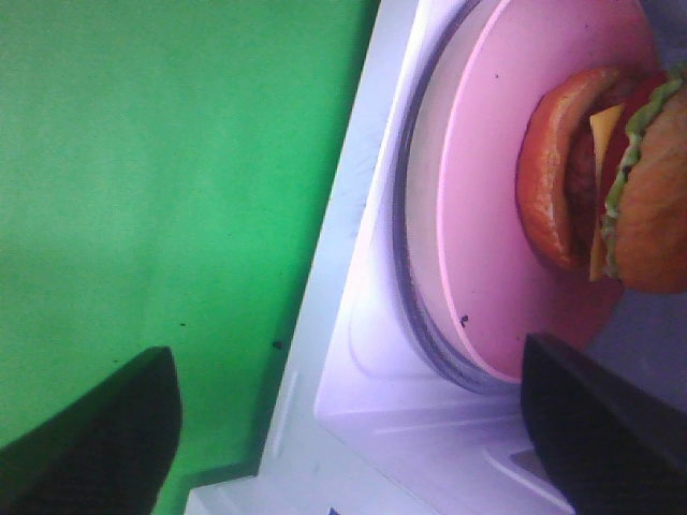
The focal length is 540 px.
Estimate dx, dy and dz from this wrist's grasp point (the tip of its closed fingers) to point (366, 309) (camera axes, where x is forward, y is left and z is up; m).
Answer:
(0.128, -0.010, -0.002)

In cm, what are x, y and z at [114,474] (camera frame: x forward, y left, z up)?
(9.8, 4.2, -4.3)

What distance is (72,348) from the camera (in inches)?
8.48

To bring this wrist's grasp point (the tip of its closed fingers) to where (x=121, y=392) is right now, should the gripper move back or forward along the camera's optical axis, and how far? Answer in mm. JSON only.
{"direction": "back", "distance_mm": 22}

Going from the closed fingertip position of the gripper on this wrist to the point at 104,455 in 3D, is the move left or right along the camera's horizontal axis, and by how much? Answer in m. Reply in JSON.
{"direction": "left", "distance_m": 0.042}

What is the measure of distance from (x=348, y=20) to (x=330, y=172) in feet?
0.251

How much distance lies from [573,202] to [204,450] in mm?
218

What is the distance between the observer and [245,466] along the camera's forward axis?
0.912ft

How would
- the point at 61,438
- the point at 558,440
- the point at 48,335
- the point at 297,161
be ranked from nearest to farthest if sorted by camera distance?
the point at 61,438, the point at 558,440, the point at 48,335, the point at 297,161

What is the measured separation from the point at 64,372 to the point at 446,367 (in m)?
0.178

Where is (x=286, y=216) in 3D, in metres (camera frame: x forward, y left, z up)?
(0.268, 0.029, 0.011)

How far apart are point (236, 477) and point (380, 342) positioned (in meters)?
0.103

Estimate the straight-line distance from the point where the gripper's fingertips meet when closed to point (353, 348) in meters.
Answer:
0.127

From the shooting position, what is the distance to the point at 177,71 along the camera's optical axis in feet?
0.737

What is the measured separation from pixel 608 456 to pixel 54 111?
0.667 feet

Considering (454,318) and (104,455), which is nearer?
(104,455)

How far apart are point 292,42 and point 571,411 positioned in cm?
21.0

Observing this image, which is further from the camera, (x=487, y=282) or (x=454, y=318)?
(x=487, y=282)

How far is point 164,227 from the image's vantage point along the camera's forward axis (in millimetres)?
230

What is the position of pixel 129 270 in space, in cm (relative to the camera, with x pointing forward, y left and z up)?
(22.4, 8.9, -1.4)

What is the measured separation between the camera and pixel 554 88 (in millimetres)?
276

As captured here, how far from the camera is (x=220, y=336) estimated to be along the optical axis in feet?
0.841

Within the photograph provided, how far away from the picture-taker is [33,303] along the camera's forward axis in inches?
8.02

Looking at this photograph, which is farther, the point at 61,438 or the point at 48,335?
the point at 48,335

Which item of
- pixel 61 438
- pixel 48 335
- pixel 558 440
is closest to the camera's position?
pixel 61 438

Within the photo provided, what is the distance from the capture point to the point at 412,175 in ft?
0.736

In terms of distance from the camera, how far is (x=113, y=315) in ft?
0.731
